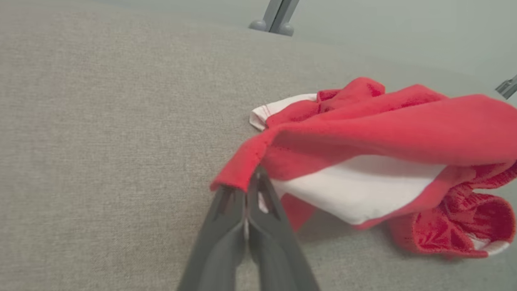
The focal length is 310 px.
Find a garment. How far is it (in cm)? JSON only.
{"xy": [372, 155], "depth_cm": 13.7}
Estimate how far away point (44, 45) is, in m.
0.25
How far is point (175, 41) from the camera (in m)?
0.32
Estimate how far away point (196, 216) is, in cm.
19.6
